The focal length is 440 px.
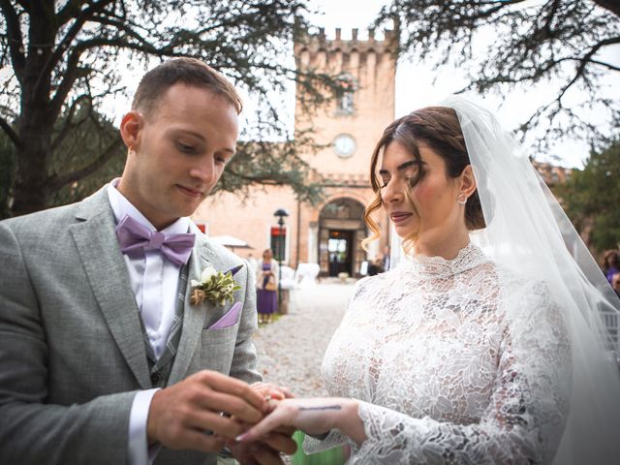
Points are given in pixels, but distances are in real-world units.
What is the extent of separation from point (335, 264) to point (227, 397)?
104 ft

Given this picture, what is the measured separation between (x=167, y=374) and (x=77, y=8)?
4872 mm

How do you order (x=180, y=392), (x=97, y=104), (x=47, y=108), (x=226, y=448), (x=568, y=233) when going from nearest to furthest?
(x=180, y=392)
(x=226, y=448)
(x=568, y=233)
(x=47, y=108)
(x=97, y=104)

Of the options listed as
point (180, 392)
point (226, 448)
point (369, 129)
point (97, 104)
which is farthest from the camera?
point (369, 129)

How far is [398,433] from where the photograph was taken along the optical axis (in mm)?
1563

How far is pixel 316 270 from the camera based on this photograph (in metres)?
26.7

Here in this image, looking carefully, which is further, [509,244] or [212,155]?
[509,244]

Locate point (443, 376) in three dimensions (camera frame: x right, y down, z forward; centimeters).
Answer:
(54, 58, 178)

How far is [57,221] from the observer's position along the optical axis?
166 cm

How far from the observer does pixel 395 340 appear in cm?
205

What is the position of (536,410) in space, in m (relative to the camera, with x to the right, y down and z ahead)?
(0.79, 0.62, 1.54)

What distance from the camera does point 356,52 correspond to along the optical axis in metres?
29.6

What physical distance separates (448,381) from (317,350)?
7.83m

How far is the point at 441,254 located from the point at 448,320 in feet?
1.37

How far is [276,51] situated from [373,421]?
6.03 meters

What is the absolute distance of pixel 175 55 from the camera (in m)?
5.61

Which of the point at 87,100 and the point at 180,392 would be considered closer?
the point at 180,392

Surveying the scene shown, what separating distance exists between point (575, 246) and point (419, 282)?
813 millimetres

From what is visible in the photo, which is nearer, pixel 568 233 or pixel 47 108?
pixel 568 233

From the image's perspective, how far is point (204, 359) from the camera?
1.73 m

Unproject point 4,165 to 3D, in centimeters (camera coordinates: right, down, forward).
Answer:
(-473, -104, 688)

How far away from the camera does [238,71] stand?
19.7 ft

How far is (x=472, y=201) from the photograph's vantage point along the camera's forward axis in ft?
7.77
